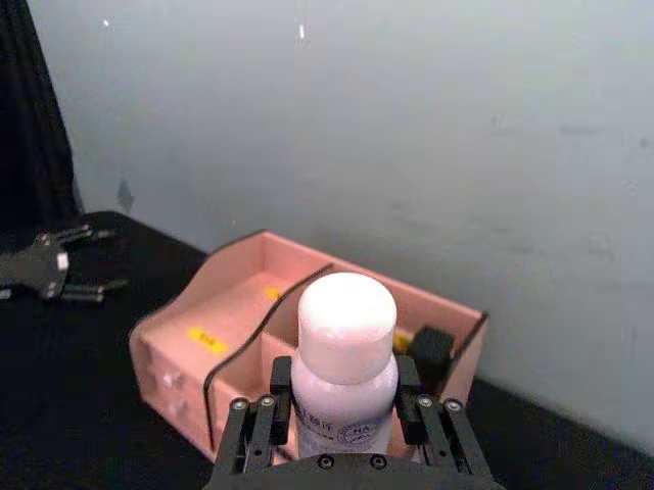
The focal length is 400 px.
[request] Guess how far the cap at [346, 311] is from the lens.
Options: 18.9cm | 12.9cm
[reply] 12.9cm
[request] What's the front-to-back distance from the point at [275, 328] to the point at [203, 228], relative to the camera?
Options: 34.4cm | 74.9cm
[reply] 34.4cm
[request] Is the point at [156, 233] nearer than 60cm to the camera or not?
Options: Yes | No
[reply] No
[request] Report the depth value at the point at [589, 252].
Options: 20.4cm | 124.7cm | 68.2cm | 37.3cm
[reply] 37.3cm
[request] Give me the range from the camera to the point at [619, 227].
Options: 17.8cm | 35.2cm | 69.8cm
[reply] 35.2cm
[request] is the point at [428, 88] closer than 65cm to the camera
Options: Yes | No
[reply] Yes
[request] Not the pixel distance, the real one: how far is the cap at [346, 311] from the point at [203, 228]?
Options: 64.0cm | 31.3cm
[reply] 64.0cm
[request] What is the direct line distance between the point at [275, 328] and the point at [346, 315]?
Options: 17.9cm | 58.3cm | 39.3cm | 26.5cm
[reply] 26.5cm
